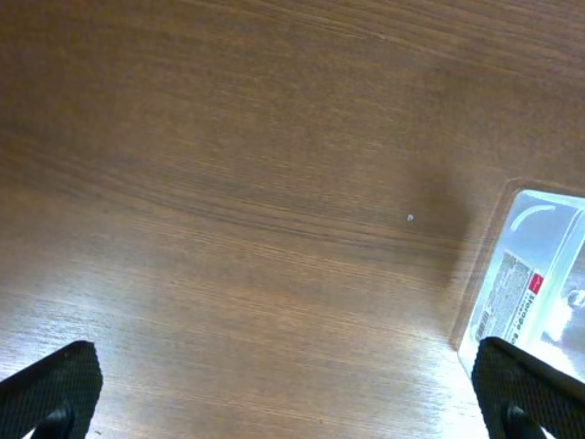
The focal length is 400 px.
- State the lateral offset of the container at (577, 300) with respect to the gripper tips. Measure in inches. Answer in JSON. Positive means right.
- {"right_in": 9.9}
- Distance from the jaw tips to the container along the approach axis, in inches? Answer in JSON.
- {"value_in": 8.2}
